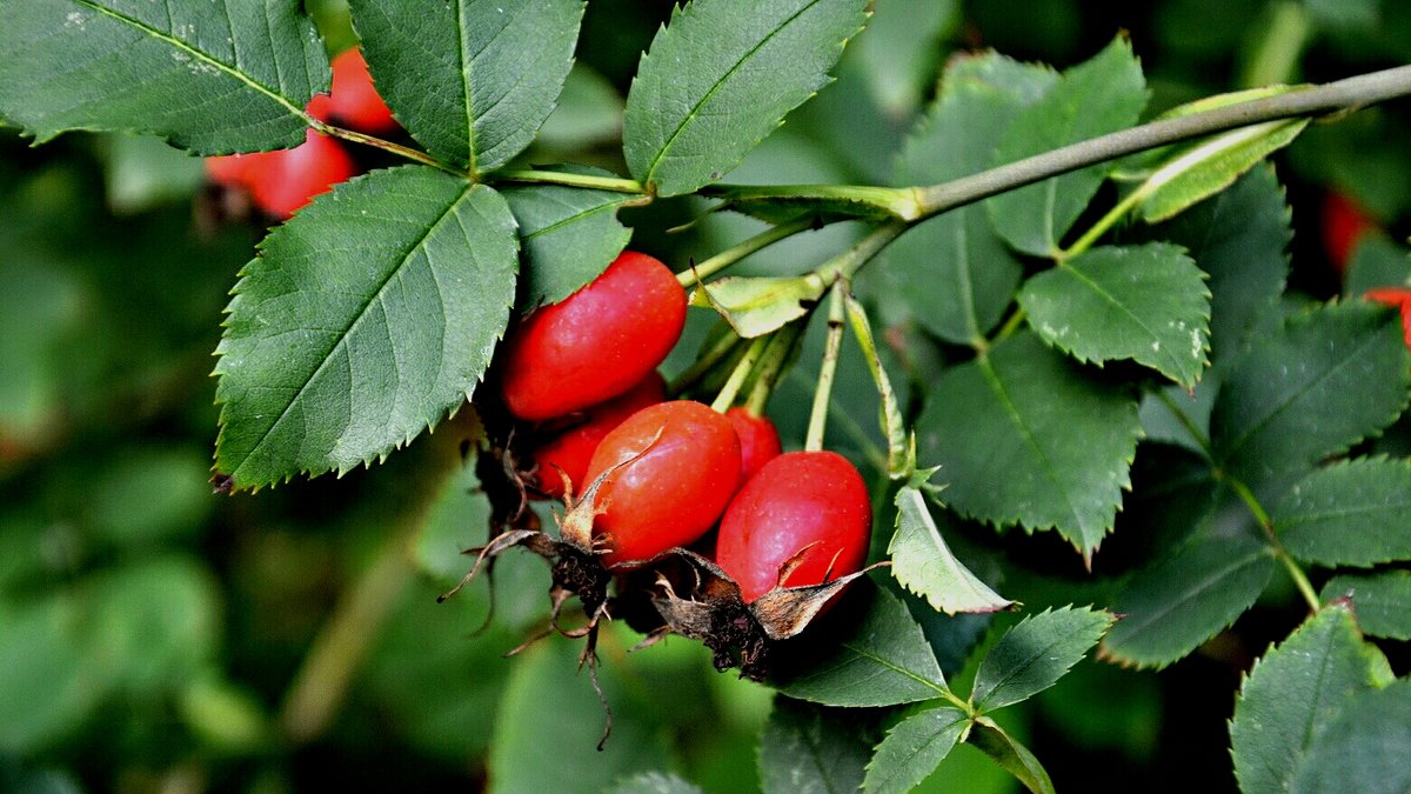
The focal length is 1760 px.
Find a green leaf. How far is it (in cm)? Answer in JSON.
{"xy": [362, 324], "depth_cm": 15.9}
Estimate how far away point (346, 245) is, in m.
0.160
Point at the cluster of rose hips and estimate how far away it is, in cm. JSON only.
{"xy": [668, 472], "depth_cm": 15.9}
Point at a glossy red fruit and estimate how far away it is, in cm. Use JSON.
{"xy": [593, 341], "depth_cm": 16.2}
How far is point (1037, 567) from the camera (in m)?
0.194
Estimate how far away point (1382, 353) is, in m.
0.188
